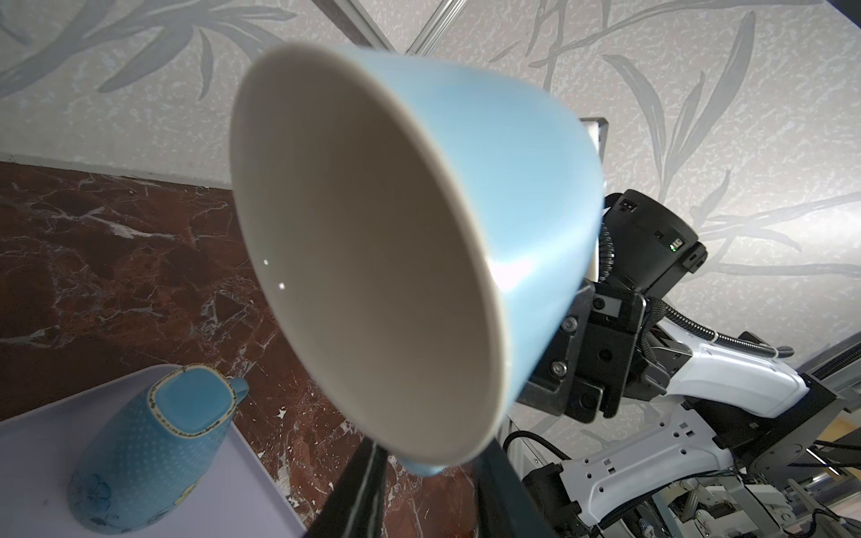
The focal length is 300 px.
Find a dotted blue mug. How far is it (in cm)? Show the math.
Pixel: (149, 447)
Edge pixels: (117, 411), (197, 482)
Size in the image = √((197 − 117)² + (482 − 411)²) = 107 px
True size ≈ 7.4 cm
Depth = focal length × true size ÷ size in the image = 300 × 7.4 ÷ 107 = 20.7 cm
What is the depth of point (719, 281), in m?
0.61
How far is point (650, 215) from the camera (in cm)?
20.2
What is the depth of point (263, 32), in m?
0.48
